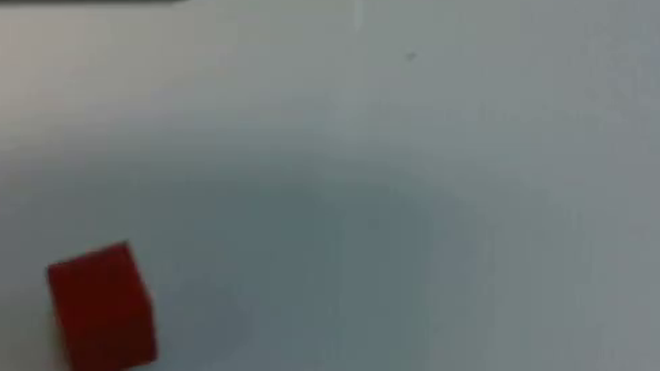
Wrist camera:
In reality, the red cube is 4.9 cm wide.
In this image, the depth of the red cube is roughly 45.4 cm.
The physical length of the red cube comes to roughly 7.0 cm.
